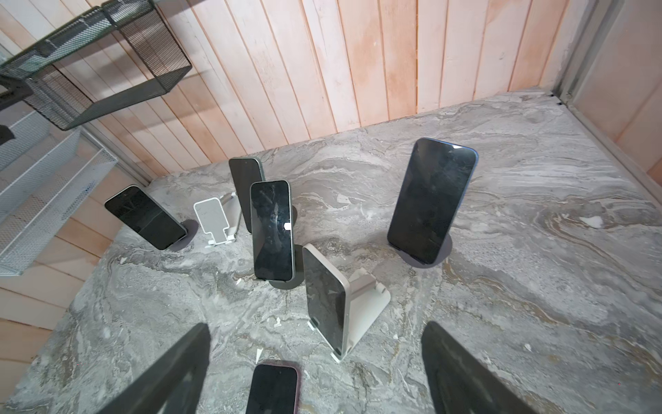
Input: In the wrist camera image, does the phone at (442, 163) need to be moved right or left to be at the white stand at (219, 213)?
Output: left
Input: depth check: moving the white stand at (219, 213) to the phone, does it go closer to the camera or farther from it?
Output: closer
